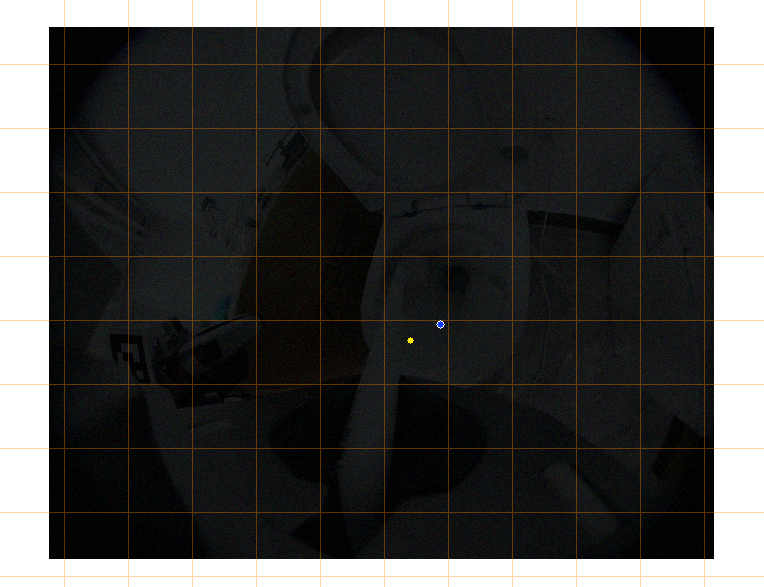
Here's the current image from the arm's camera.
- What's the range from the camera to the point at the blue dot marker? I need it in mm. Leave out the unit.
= 434
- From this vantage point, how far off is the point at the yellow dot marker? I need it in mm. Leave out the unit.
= 408
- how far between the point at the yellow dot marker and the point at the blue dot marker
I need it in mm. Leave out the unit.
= 100
